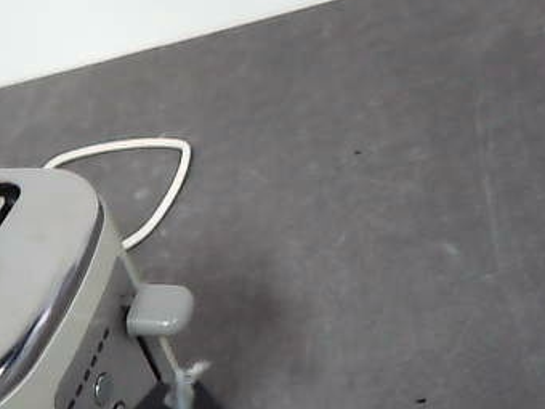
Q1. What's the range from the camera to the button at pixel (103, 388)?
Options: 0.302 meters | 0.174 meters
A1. 0.302 meters

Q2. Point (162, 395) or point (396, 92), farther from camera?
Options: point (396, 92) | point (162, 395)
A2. point (396, 92)

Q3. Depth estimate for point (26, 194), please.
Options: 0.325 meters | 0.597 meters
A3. 0.325 meters

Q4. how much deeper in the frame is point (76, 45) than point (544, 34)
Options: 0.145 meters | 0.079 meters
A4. 0.145 meters

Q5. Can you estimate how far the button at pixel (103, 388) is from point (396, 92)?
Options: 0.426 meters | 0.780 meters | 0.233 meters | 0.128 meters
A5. 0.426 meters

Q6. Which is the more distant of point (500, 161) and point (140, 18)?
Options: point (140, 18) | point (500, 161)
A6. point (140, 18)

